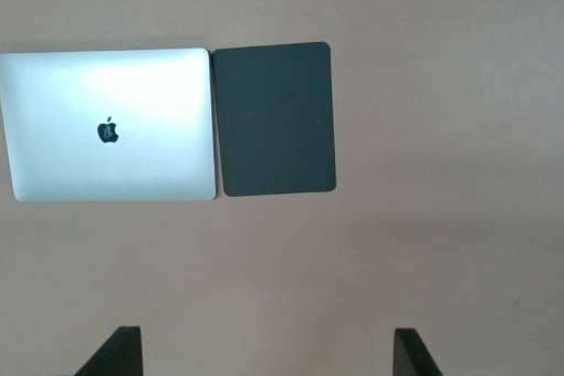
will need to grip the silver laptop at (105, 125), how wide is it
(in mm) Return JSON. -> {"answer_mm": 211}
Longest side of the silver laptop at (105, 125) — how long (mm)? Return JSON. -> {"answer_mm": 305}
Tell me the distance from the viewpoint to the silver laptop at (105, 125). (in mm) Return JSON. -> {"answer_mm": 610}
